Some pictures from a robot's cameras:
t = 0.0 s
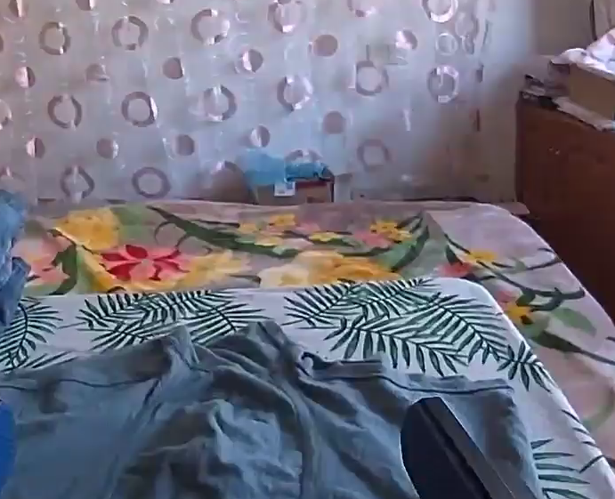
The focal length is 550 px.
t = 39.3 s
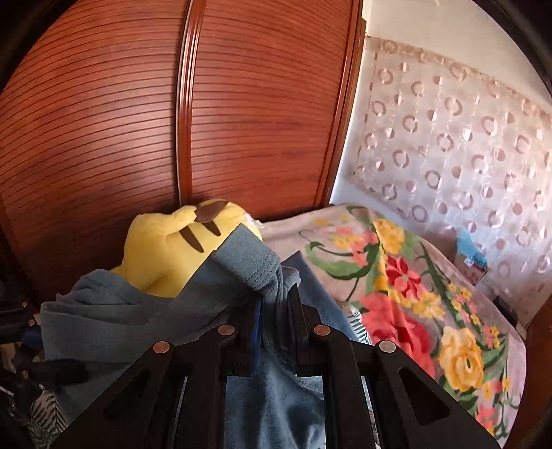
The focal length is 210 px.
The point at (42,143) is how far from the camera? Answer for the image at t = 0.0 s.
2.136 metres.
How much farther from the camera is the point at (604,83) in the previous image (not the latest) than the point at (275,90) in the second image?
0.918 metres.
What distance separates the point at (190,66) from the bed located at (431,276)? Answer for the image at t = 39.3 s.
1.219 metres.
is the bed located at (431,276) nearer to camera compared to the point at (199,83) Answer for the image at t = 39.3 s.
No.
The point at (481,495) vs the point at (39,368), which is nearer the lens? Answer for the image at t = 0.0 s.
The point at (481,495).
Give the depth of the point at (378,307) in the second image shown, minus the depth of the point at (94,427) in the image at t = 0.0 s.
0.266 metres.
